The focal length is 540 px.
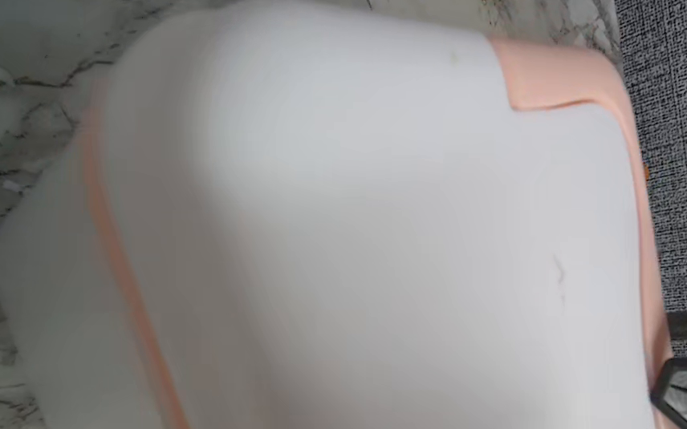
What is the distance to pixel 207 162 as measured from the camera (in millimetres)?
76

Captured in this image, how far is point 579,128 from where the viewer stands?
0.440 ft

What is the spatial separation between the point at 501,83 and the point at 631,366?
8.6 cm

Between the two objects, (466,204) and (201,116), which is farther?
(466,204)

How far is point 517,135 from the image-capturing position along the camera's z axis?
114 millimetres

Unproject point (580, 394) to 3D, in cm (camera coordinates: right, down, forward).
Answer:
(5.8, 4.1, 11.9)

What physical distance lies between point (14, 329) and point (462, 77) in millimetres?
158

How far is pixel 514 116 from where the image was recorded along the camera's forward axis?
0.375 ft

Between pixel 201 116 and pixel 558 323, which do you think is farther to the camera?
pixel 558 323

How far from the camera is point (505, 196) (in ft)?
0.354

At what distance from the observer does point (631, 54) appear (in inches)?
23.04

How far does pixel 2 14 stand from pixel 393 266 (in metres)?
0.179

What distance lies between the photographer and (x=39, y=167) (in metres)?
0.207

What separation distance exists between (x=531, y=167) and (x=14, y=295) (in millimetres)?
151

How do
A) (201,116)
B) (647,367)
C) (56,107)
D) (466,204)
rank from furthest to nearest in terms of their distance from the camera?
(56,107) > (647,367) > (466,204) > (201,116)

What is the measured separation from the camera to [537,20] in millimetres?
420

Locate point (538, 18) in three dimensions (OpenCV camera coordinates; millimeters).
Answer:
(154, -140, 422)

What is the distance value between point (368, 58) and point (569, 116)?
0.066 metres

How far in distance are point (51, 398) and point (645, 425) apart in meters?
0.177

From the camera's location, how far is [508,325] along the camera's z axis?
10.3cm

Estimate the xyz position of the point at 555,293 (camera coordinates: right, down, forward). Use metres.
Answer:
(0.050, 0.017, 0.118)

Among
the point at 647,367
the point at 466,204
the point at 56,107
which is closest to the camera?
the point at 466,204
